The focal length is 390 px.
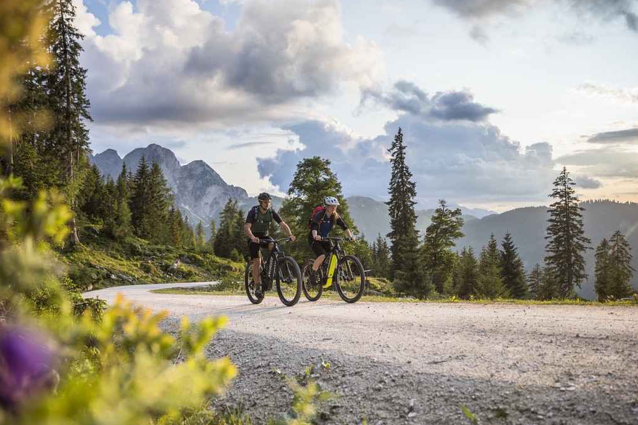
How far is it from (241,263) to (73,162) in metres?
18.2

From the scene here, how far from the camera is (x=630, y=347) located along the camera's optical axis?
423 cm

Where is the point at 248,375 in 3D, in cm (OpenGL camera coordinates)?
(-86, -199, -473)

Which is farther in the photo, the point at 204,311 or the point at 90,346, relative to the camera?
the point at 204,311

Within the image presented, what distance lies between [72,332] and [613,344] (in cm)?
531

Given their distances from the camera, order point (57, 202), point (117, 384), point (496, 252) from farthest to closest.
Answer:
1. point (496, 252)
2. point (57, 202)
3. point (117, 384)

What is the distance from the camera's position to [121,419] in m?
0.74

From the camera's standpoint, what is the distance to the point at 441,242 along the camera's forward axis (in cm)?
4685

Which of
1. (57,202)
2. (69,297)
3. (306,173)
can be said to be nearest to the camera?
(57,202)

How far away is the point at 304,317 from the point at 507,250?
51.4m

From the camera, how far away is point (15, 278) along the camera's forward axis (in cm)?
110

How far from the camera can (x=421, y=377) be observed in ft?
12.8

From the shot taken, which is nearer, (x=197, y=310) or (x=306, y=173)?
(x=197, y=310)

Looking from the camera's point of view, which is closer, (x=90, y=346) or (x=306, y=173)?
(x=90, y=346)

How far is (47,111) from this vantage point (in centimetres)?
1875

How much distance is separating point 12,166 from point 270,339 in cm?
1487

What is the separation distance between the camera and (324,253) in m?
10.8

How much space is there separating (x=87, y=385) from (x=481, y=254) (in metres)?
71.9

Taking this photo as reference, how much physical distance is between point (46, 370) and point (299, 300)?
34.6 ft

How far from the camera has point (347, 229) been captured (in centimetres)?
1039

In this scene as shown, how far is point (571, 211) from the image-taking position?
4267cm

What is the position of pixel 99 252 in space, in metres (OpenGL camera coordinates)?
(-16.23, -2.93, -28.26)

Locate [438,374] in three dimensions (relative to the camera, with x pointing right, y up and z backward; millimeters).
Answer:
(1202, -1624, -3940)
